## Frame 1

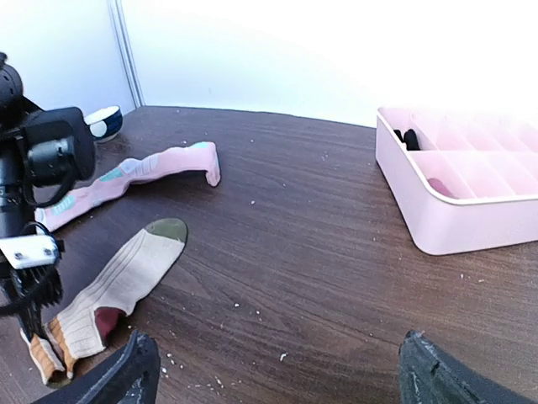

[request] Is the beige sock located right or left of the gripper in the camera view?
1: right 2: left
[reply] 2
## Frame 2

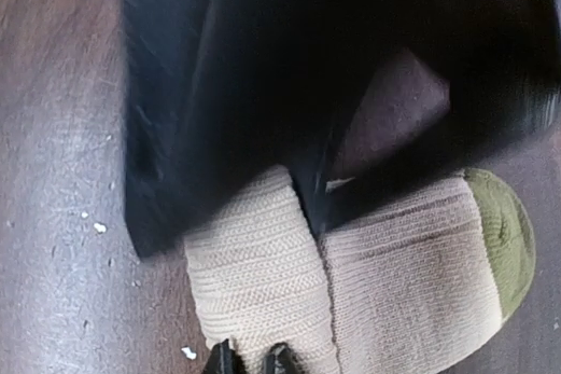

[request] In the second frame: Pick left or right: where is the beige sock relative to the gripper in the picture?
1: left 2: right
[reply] 2
